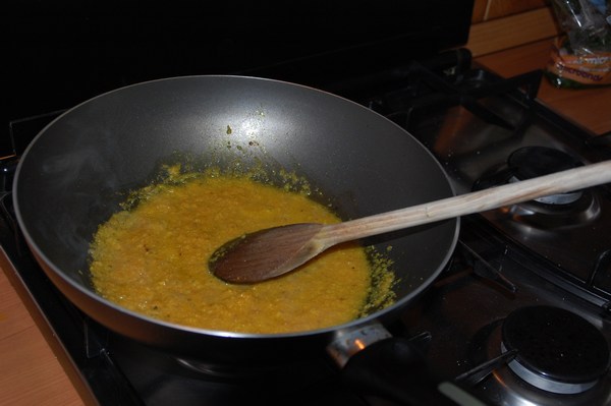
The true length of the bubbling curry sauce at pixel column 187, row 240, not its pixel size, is 192 millimeters.
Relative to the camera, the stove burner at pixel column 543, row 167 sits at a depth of 721 millimeters.
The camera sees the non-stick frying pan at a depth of 711 millimeters.
